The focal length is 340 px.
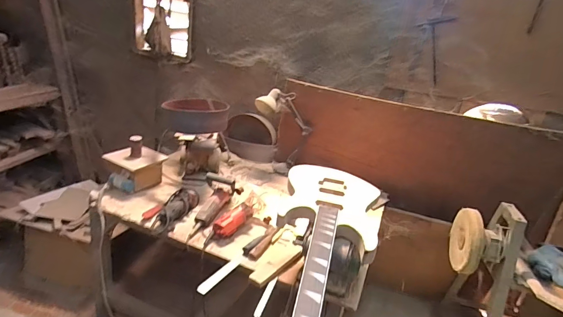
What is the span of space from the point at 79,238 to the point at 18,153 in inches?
30.03

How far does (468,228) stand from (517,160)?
466 mm

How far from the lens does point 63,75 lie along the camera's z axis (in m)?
2.127

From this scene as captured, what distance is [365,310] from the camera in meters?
2.062

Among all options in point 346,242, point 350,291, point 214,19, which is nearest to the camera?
point 346,242

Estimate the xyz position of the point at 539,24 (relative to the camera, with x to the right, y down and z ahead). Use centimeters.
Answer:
(114.9, -59.6, 151.3)

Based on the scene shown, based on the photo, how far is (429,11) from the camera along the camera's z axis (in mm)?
1615

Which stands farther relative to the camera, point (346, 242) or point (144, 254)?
point (144, 254)

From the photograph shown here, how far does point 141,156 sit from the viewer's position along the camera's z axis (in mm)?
1478

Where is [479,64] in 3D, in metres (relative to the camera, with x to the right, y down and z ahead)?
(0.953, -0.453, 1.634)

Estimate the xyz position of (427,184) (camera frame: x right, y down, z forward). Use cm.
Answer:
(73.6, 13.0, 170.5)

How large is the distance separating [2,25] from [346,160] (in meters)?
2.004

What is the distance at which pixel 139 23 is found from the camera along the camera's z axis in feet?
6.511

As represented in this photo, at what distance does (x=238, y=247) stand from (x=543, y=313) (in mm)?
1686

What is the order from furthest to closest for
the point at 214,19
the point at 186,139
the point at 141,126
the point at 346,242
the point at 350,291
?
the point at 141,126
the point at 214,19
the point at 186,139
the point at 350,291
the point at 346,242

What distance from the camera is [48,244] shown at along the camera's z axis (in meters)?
1.906

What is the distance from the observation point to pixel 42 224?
1.726m

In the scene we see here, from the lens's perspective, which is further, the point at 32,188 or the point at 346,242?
the point at 32,188

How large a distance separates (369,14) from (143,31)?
130.0 cm

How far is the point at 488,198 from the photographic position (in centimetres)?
163.0

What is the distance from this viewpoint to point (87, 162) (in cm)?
229.2

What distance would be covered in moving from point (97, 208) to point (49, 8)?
54.73 inches

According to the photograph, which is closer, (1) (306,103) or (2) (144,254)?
(1) (306,103)
